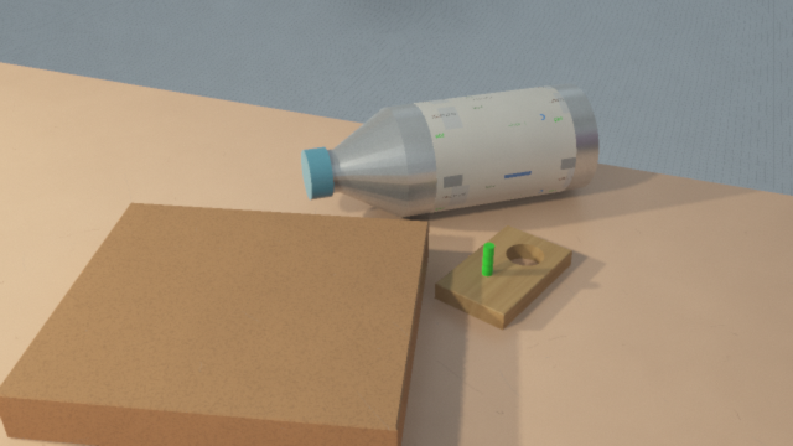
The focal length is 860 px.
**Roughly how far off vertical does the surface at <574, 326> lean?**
90°

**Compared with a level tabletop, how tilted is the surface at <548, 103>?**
19°

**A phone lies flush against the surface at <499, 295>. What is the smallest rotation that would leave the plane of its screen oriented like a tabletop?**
0°

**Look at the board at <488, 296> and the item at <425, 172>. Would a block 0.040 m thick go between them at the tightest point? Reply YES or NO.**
NO

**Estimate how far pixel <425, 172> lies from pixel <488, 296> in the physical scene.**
0.086 m

